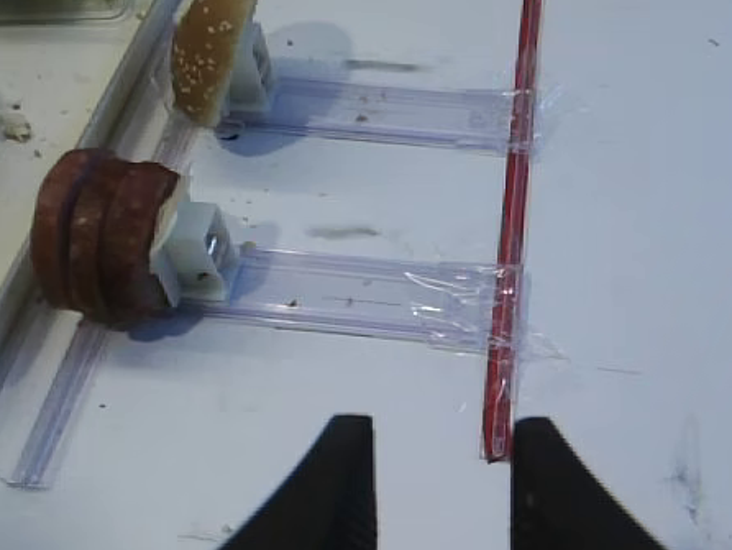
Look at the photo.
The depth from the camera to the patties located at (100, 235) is 11.4 in.
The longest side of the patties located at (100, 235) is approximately 2.5 in.
